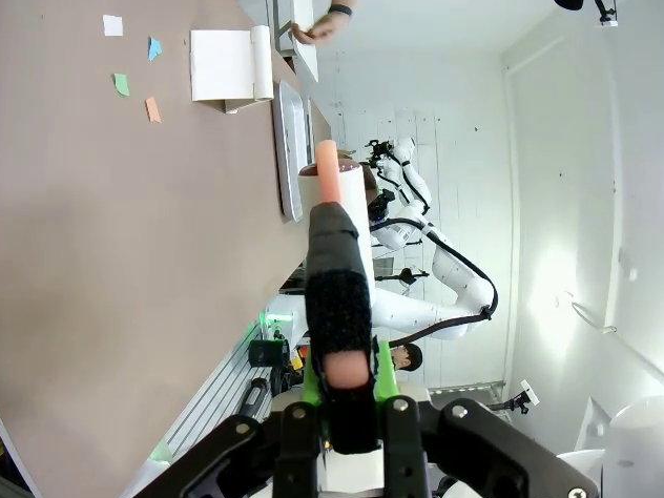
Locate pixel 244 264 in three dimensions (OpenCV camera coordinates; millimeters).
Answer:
(-147, 25, 623)

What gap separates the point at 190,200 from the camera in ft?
1.448

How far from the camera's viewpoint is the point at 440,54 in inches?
151.39

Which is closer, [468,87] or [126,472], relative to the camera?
[126,472]

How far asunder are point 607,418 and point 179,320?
2926 mm

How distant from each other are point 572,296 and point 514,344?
165.9 cm

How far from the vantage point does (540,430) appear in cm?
317.9

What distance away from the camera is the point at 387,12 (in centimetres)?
299.9

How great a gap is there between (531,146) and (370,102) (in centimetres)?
184.1

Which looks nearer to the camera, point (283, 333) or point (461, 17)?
point (283, 333)

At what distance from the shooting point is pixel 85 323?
0.804 feet

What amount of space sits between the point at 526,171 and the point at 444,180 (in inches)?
37.23

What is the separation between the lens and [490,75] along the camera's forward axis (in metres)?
3.792

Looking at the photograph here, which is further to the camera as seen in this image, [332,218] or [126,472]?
[126,472]

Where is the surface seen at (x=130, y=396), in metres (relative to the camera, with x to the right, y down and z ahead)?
(-0.180, 0.129, 0.288)

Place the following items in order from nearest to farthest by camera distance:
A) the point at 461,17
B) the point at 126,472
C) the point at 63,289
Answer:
the point at 63,289 < the point at 126,472 < the point at 461,17

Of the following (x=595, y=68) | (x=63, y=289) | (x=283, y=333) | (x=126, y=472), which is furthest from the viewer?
(x=595, y=68)

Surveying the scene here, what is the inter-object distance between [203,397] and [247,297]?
0.268 metres

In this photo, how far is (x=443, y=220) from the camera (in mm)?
4225

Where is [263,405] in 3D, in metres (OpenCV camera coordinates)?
(-0.191, 0.425, 0.967)

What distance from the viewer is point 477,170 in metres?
4.043

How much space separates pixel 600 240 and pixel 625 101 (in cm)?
102.4

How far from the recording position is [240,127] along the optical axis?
625 millimetres
